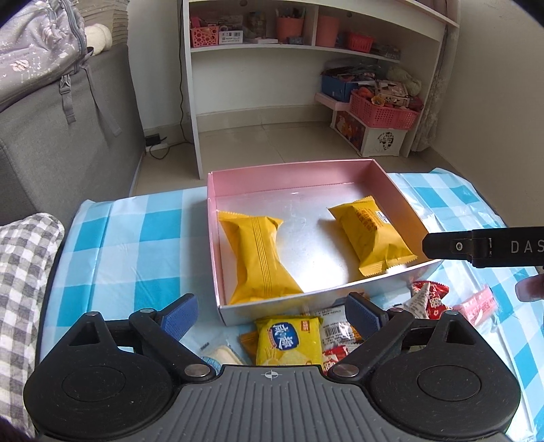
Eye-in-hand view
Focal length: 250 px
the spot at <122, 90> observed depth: 0.646 metres
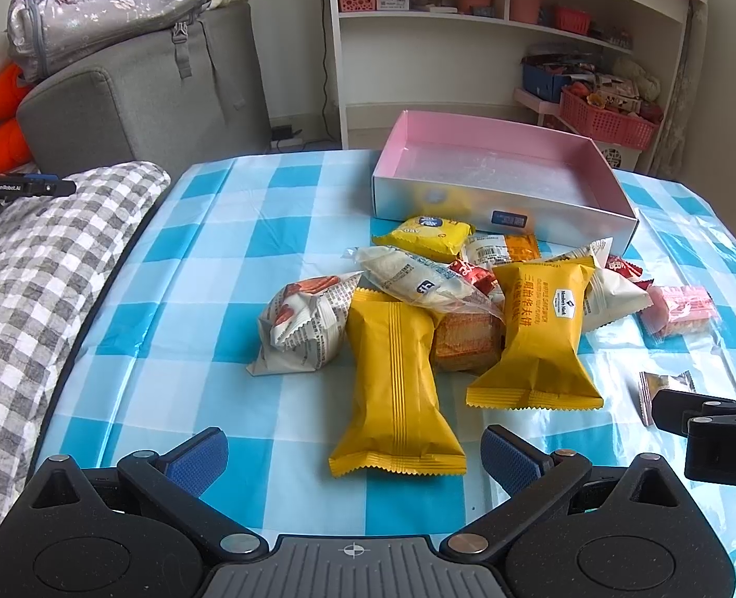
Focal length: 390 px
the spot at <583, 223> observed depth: 0.309 metres
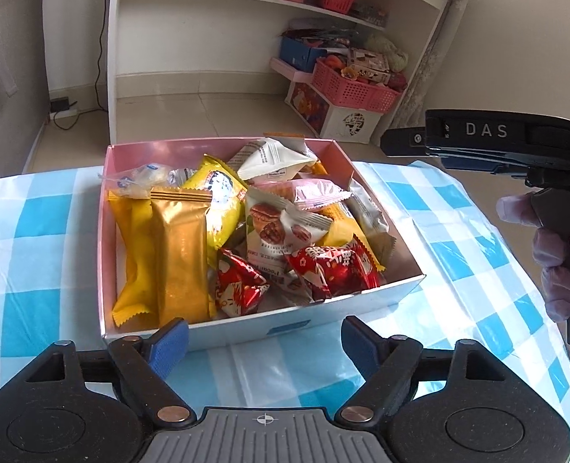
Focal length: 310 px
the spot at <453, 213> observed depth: 0.424 metres
